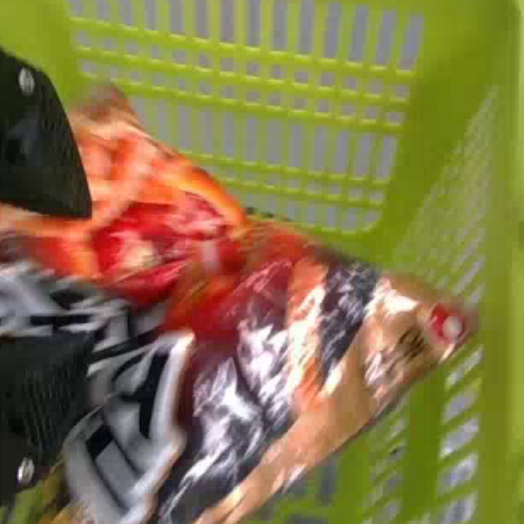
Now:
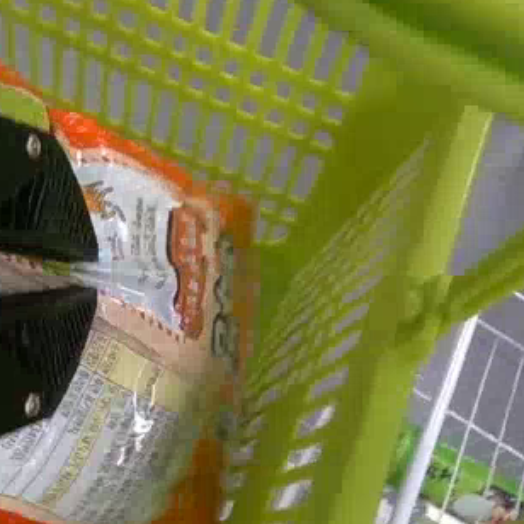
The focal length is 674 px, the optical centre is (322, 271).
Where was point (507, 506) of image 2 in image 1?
out of view
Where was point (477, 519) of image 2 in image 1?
out of view
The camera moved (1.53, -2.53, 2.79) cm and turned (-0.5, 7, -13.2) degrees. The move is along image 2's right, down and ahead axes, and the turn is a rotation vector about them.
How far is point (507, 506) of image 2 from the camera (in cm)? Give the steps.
In image 1: out of view, so can't triangulate
Depth by eye ≈ 66.5 cm
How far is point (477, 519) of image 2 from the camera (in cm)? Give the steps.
In image 1: out of view, so can't triangulate
Depth by eye ≈ 64.4 cm
